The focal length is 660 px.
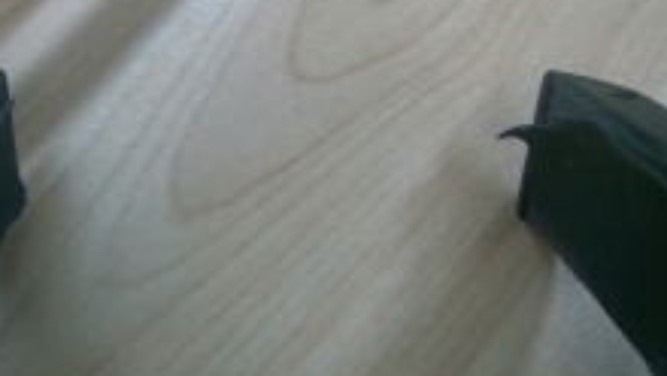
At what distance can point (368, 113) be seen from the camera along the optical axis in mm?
110

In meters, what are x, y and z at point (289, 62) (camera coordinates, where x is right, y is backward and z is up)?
(-0.008, -0.111, 0.021)

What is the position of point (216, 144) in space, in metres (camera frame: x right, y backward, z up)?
(-0.019, -0.104, 0.007)

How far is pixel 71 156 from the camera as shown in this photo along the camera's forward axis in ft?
0.327

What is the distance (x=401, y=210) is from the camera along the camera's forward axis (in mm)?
106

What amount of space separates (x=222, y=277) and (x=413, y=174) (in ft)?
0.113

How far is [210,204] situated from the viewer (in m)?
0.101

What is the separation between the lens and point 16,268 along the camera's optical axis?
0.306ft

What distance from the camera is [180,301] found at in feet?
0.315

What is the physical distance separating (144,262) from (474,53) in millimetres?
66

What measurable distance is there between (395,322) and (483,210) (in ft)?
0.075

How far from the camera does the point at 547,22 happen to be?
12.1cm

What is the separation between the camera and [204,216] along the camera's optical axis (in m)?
0.101

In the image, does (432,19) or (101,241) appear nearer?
(101,241)

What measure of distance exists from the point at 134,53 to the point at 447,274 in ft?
0.201

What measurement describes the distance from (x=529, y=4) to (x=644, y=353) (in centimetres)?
6.6

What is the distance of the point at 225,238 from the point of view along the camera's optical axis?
3.94 inches

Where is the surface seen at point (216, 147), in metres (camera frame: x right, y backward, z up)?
(-0.019, -0.104, 0.007)

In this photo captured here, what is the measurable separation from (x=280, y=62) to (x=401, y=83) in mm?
21
